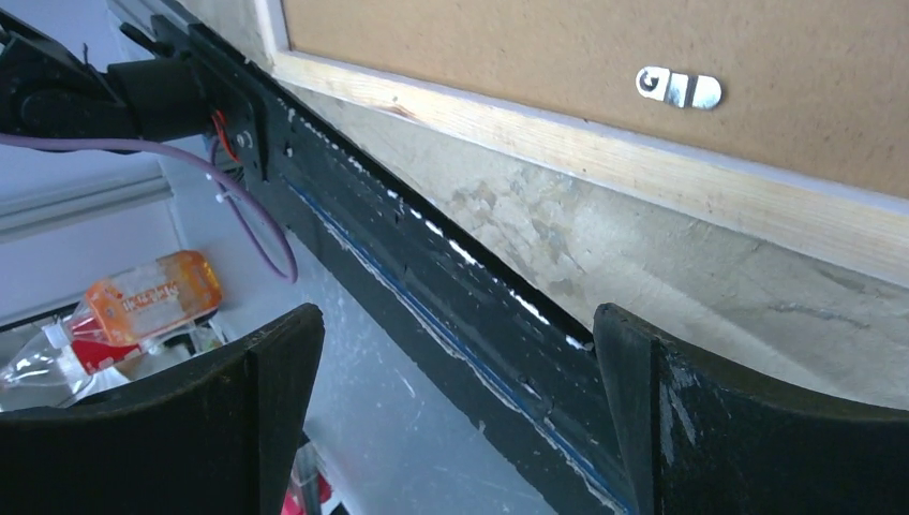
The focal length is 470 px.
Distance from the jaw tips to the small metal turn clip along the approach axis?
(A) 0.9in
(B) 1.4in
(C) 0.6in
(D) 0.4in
(B)
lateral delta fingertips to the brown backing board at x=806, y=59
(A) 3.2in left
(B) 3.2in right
(B)
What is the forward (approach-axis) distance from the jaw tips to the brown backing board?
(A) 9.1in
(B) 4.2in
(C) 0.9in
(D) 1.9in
(C)
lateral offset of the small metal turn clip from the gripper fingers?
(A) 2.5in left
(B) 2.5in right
(B)
